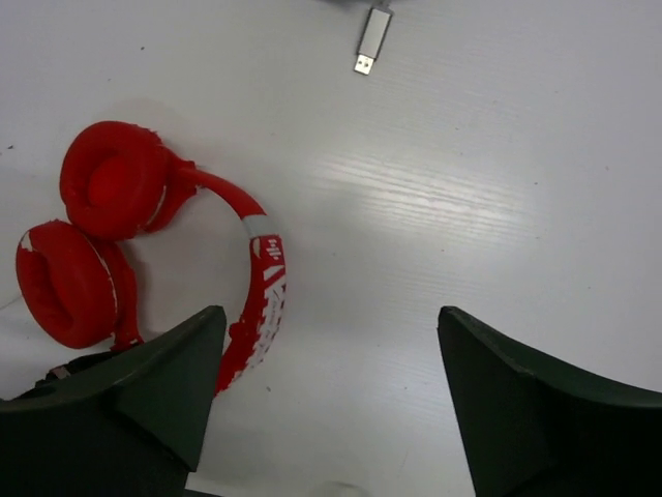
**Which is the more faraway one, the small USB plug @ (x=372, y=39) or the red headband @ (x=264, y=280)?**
small USB plug

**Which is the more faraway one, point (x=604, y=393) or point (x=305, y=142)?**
point (x=305, y=142)

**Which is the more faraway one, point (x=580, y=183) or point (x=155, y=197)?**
point (x=580, y=183)

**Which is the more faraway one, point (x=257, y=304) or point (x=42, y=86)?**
point (x=42, y=86)

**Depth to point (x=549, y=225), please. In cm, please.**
32.8

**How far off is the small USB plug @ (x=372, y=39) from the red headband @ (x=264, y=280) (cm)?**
19.7

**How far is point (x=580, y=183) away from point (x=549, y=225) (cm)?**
4.0

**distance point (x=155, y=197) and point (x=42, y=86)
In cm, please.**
15.1

